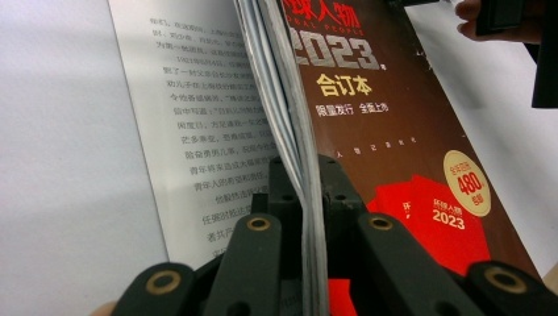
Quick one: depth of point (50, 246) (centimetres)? Depth: 8 centimetres.
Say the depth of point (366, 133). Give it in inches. Maybe 7 inches.
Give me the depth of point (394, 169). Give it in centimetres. 16 centimetres or so.
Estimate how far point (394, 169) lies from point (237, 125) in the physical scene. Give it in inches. They're about 4 inches apart.
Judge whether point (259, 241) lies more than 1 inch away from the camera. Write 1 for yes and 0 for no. 1
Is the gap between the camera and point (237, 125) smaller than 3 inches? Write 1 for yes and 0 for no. 0
